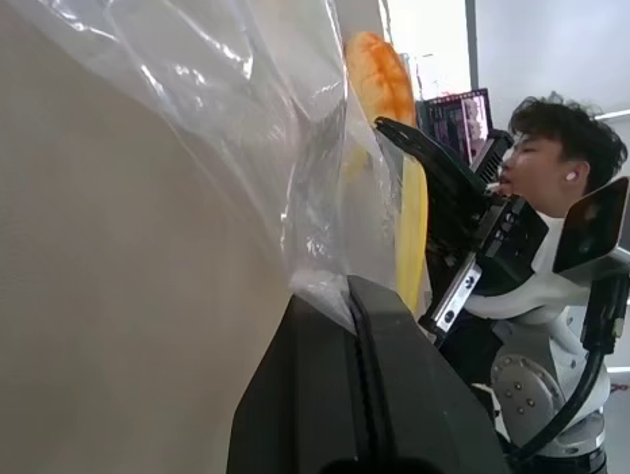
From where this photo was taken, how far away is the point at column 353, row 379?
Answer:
The camera is 68 mm from the point at column 353, row 379.
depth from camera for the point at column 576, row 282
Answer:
Roughly 238 mm from the viewpoint.
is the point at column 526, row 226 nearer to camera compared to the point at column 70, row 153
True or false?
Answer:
false
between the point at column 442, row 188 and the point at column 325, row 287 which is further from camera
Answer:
Probably the point at column 442, row 188.
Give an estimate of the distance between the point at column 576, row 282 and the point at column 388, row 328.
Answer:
~195 mm
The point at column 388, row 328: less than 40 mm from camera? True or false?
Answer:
false
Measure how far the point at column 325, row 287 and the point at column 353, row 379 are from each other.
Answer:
Approximately 21 mm.
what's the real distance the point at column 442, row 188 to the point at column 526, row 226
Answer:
That's roughly 42 mm.
